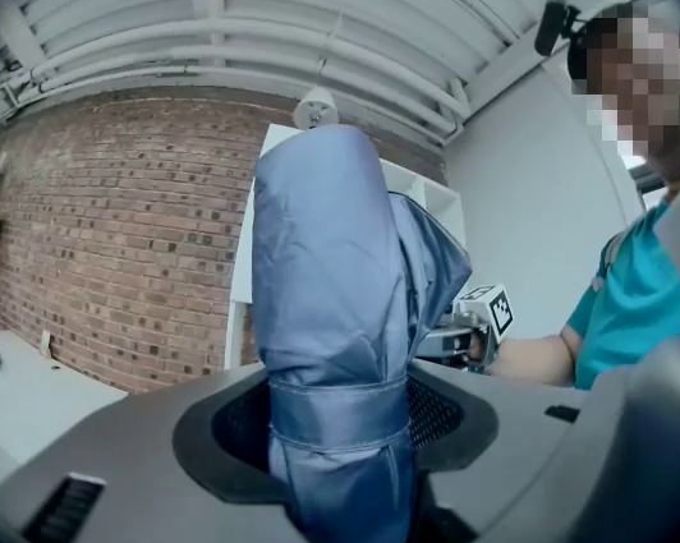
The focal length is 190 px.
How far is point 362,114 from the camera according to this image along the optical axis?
3.727ft

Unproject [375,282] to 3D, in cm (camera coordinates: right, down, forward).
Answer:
(1.6, 0.5, 8.5)

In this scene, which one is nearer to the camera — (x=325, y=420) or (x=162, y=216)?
(x=325, y=420)

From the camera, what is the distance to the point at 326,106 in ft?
2.336

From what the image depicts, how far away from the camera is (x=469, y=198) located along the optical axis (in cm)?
120.5

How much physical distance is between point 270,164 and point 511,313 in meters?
0.351

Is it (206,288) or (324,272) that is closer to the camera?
(324,272)

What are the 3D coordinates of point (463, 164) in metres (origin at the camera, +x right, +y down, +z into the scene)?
(0.962, -0.832, 1.245)

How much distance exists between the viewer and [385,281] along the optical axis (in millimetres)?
86

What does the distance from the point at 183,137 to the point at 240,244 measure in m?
0.893

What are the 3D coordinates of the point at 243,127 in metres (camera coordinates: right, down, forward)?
(-0.540, -0.820, 0.868)

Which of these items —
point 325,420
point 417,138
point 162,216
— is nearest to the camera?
point 325,420

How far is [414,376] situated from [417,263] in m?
0.061

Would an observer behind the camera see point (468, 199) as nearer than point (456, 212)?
No

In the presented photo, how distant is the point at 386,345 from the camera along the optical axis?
0.276ft

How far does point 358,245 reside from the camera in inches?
3.35

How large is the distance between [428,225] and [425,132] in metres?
1.528

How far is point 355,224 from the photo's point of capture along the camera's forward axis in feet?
0.284

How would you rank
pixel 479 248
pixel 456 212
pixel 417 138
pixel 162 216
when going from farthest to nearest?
pixel 417 138
pixel 479 248
pixel 456 212
pixel 162 216

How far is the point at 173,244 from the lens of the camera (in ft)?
2.308

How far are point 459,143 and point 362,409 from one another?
6.199 feet

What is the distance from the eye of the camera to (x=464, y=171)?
4.060 feet

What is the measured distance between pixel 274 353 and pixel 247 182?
3.297ft
